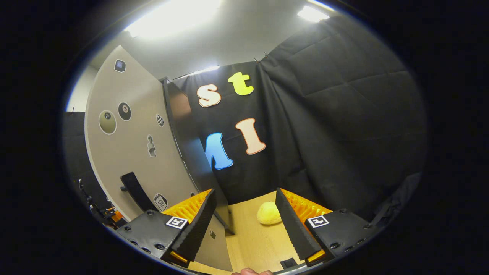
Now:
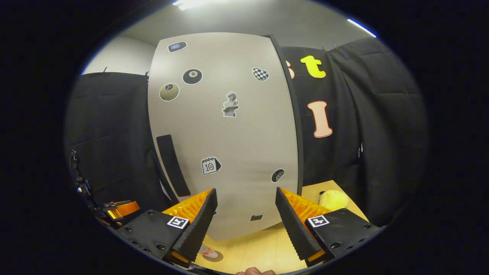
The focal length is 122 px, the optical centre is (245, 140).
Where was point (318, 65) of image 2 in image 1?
[246, 81]
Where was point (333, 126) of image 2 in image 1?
[266, 140]
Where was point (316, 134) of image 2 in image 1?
[248, 151]
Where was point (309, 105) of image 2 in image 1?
[237, 125]
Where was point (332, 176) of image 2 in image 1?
[282, 185]
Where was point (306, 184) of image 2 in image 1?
[255, 197]
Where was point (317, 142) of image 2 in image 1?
[251, 158]
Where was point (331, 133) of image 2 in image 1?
[264, 147]
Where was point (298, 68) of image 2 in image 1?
[225, 89]
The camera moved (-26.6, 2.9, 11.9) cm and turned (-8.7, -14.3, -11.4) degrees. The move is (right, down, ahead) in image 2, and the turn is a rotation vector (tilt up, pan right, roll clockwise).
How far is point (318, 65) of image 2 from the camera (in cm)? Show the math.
Match in image 1: (246, 81)
Lens distortion: too large to triangulate
Depth ≈ 74.8 cm
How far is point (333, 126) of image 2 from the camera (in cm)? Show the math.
Match in image 1: (266, 140)
Lens distortion: too large to triangulate
Depth ≈ 76.5 cm
